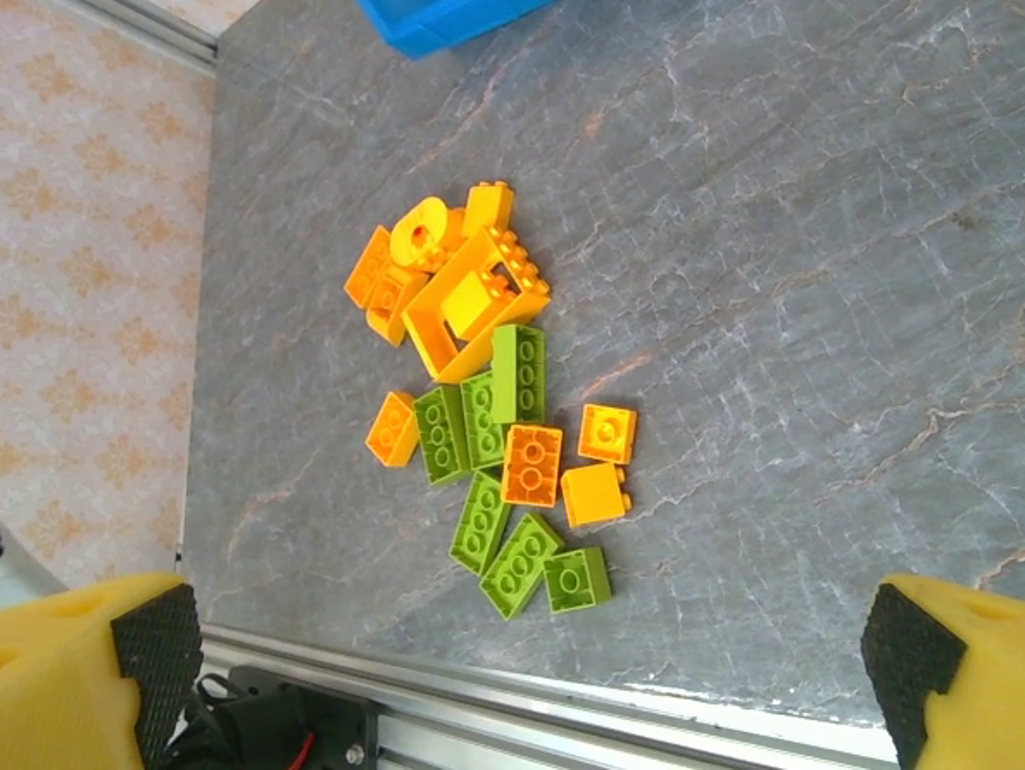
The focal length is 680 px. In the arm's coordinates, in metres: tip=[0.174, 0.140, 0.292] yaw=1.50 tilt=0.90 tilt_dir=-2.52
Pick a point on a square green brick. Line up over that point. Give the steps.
Square green brick: at (577, 575)
Spot straight below the gripper: (915, 515)
Error right in the picture ≈ -0.175 m
Error up in the picture ≈ -0.037 m
Picture right, in the arm's axes = (cos(yaw), sin(yaw)) = (cos(1.50), sin(1.50)) = (0.071, 0.997)
Picture up, in the arm's axes = (-sin(yaw), cos(yaw)) = (-0.997, 0.071)
Move = error right * picture right + error up * picture up = -0.175 * (0.071, 0.997) + (-0.037) * (-0.997, 0.071) = (0.024, -0.177) m
Target = tip + move = (0.174, 0.140) + (0.024, -0.177) = (0.198, -0.037) m
Distance to move = sqrt(0.024^2 + (-0.177)^2) = 0.179 m
Lined up before the move (within 0.02 m)? 0.179 >= 0.02, so no
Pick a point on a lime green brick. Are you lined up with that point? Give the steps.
Lime green brick: at (515, 572)
Spot straight below the gripper: (915, 515)
Error right in the picture ≈ -0.230 m
Error up in the picture ≈ -0.040 m
Picture right, in the arm's axes = (cos(yaw), sin(yaw)) = (cos(1.50), sin(1.50)) = (0.071, 0.997)
Picture up, in the arm's axes = (-sin(yaw), cos(yaw)) = (-0.997, 0.071)
Move = error right * picture right + error up * picture up = -0.230 * (0.071, 0.997) + (-0.040) * (-0.997, 0.071) = (0.024, -0.232) m
Target = tip + move = (0.174, 0.140) + (0.024, -0.232) = (0.198, -0.092) m
Distance to move = sqrt(0.024^2 + (-0.232)^2) = 0.233 m
Lined up (within 0.02 m)? 0.233 >= 0.02, so no
